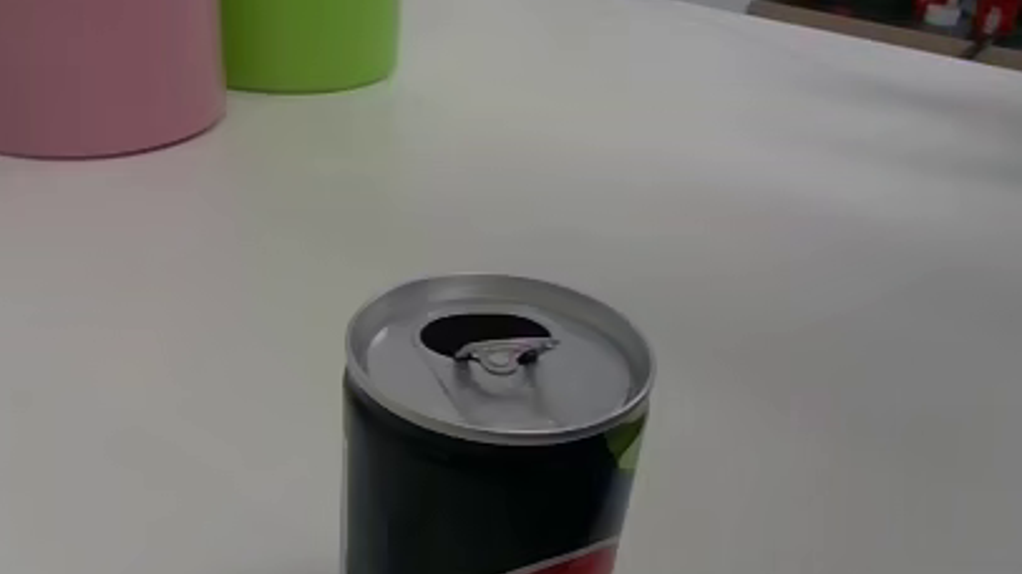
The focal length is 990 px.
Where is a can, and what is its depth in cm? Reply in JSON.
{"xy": [489, 469], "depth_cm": 15.1}
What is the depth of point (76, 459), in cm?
29.9
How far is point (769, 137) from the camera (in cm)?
58.0
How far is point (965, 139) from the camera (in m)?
0.591
